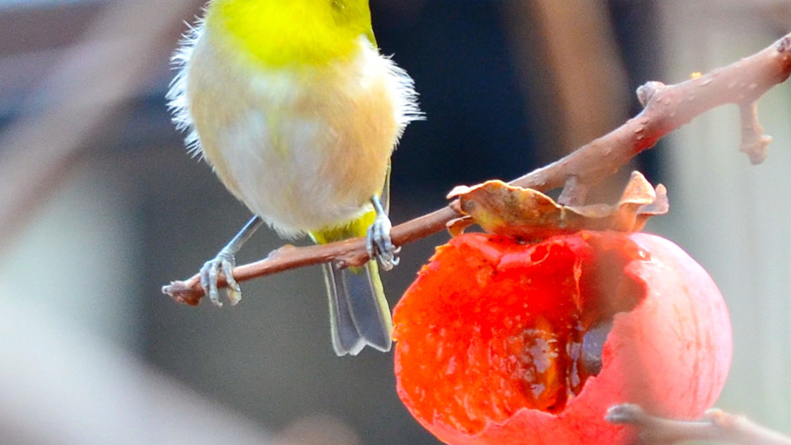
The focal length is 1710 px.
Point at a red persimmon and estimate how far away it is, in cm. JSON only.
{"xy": [556, 345], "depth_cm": 38.5}
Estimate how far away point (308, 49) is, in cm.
47.2
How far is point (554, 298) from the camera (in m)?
0.386
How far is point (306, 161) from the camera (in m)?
0.499
